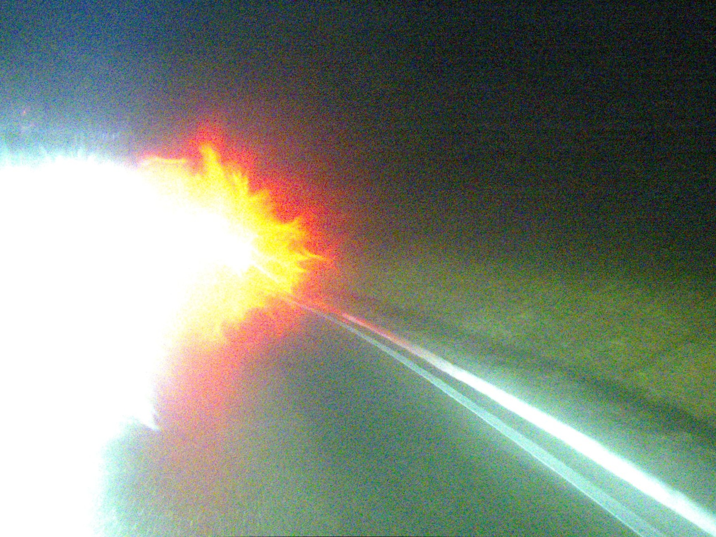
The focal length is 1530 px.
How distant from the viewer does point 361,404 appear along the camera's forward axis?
1388 centimetres

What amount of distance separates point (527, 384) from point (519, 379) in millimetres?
274

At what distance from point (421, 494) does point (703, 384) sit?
16.1ft

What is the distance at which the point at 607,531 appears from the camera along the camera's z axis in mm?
8337

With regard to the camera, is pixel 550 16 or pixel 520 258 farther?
pixel 550 16

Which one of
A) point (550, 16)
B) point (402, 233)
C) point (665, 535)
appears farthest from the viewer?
point (402, 233)

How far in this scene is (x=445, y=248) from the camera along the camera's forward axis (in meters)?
33.5

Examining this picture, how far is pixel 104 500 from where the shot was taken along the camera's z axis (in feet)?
29.1

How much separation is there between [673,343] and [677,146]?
8.43 m

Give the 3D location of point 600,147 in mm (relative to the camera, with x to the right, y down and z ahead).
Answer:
(4348, -2154, 27559)

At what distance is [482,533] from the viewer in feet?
26.7

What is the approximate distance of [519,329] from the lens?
20566 millimetres

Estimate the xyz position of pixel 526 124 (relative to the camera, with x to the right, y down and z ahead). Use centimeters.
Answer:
(371, -316, 3394)

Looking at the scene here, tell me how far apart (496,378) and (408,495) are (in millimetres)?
5927

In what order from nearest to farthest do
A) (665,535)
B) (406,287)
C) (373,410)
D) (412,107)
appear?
1. (665,535)
2. (373,410)
3. (406,287)
4. (412,107)

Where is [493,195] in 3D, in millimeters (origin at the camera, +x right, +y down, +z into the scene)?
(3273, -1760, 37064)

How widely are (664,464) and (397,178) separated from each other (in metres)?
39.3

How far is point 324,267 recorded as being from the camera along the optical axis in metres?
44.0

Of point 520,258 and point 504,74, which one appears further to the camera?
point 504,74

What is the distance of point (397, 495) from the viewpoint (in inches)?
360

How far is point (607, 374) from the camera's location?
52.3 ft

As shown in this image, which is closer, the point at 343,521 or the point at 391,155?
the point at 343,521

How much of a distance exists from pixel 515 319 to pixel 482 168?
16860mm
